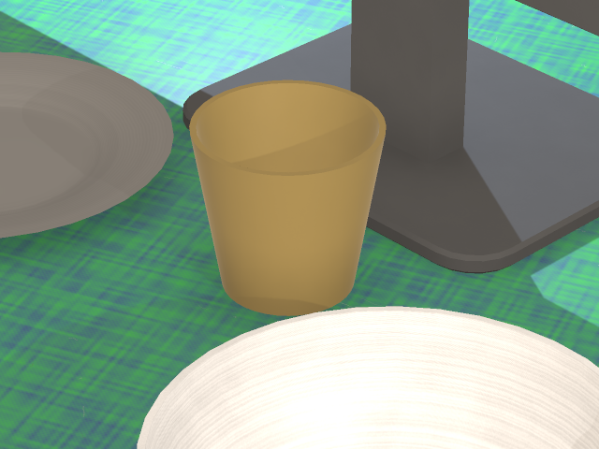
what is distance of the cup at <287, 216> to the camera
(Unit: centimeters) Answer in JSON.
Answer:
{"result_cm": 101.9}
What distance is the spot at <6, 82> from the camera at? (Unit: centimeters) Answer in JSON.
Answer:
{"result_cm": 122.7}
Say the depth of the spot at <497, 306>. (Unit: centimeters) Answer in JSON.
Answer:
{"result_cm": 106.5}
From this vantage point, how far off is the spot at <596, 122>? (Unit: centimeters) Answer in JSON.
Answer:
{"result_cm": 119.1}
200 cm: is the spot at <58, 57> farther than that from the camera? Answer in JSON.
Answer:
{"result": false}
